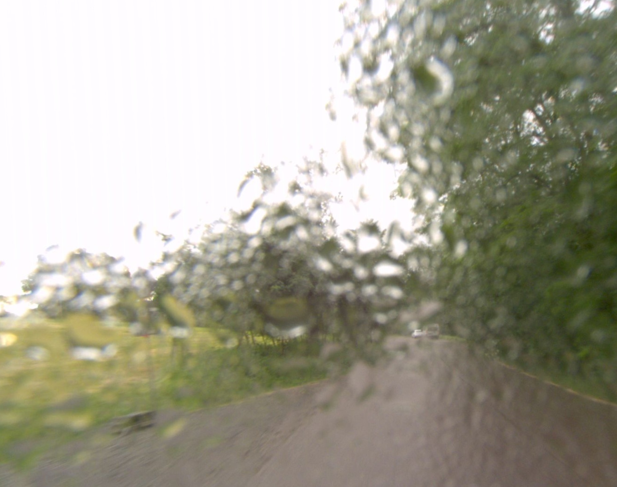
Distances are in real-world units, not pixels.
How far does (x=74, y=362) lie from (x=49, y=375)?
4007mm

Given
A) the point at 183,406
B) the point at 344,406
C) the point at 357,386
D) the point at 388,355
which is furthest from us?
the point at 388,355

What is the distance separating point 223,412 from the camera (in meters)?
9.71

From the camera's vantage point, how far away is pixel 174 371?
13.0 metres

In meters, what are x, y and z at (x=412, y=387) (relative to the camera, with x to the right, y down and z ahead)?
(3.18, 4.27, 11.96)

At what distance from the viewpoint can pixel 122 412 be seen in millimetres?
9541

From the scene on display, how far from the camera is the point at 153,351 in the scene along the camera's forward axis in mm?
24495

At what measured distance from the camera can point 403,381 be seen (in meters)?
13.0

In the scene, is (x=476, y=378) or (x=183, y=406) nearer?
(x=183, y=406)

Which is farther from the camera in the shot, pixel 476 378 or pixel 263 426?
pixel 476 378

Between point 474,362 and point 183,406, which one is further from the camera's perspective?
point 474,362

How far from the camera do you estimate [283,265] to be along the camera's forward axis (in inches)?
799

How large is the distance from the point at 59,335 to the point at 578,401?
3402 centimetres

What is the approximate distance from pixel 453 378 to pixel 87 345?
21.8 metres

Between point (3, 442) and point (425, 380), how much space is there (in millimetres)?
10995

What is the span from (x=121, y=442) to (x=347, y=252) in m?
21.4

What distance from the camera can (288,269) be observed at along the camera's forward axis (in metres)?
20.1

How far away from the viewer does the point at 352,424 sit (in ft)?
23.5

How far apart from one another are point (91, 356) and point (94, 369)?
5155 millimetres

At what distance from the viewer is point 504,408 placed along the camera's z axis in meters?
8.02

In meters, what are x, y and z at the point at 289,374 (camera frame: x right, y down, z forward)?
(-0.67, 4.95, 15.77)

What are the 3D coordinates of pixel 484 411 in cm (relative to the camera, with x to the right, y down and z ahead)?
(363, 339, 784)

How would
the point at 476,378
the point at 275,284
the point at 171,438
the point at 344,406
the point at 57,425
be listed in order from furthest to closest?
the point at 275,284 > the point at 476,378 > the point at 344,406 > the point at 57,425 > the point at 171,438
